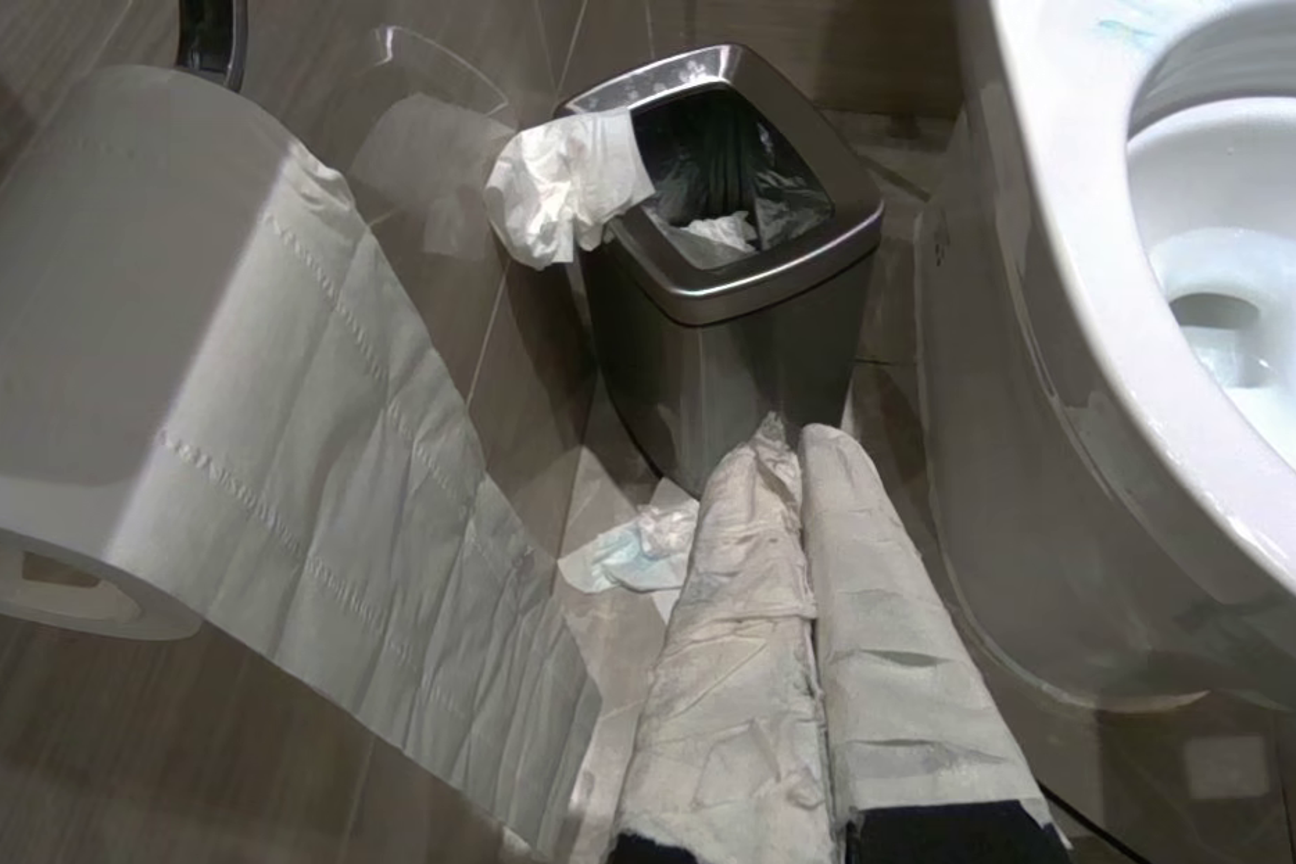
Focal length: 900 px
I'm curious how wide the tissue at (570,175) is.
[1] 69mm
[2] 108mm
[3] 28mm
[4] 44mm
2

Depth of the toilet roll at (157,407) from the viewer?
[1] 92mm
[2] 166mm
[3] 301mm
2

